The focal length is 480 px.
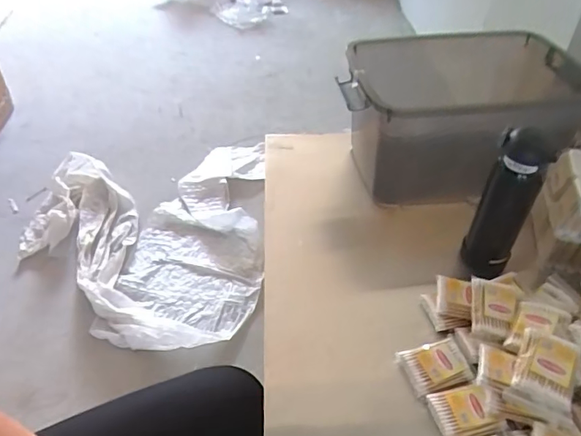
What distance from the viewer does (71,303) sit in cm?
116.3

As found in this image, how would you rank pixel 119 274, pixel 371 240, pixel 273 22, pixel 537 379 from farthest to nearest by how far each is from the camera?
pixel 273 22 → pixel 119 274 → pixel 371 240 → pixel 537 379

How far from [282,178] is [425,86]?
1.187 ft

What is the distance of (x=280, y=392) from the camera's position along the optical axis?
1.810 feet

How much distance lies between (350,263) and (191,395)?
0.434 m

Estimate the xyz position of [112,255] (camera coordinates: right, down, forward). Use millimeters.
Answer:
(-470, 100, 1262)

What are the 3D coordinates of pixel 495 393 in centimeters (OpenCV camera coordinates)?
(22.3, 19.1, 51.9)

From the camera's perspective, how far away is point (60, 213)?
4.322ft

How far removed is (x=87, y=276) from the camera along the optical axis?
1200mm

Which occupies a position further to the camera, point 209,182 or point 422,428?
point 209,182

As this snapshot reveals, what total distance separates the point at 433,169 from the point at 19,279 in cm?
105.9

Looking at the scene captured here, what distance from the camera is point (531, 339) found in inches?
21.02

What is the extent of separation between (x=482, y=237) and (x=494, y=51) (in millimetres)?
424

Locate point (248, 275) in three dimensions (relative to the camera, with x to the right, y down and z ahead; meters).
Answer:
(-0.113, 0.155, 1.274)

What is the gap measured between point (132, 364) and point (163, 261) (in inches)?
11.67

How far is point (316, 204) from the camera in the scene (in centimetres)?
102.5

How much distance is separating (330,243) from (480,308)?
0.388 m

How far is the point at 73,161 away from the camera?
1.472 metres

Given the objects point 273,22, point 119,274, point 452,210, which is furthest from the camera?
point 273,22

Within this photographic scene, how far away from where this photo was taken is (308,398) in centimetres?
55.2

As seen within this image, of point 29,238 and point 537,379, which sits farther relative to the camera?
point 29,238

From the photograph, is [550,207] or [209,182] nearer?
[550,207]

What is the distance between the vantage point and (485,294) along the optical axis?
0.605 m
